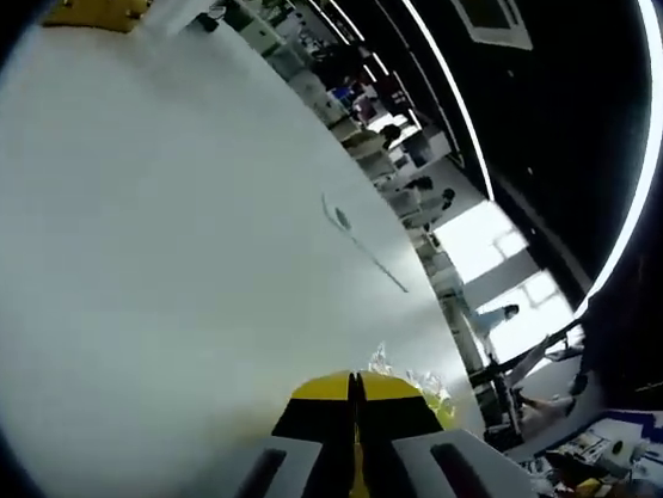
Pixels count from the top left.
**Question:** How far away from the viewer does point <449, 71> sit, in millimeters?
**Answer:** About 2964 millimeters

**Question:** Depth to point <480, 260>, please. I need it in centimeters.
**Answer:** About 488.4 centimeters

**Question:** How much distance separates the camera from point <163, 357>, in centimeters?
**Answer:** About 8.6 centimeters

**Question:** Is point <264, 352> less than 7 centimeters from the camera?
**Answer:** No

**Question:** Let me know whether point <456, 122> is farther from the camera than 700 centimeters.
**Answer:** No

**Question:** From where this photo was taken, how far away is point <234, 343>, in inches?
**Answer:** About 4.9 inches

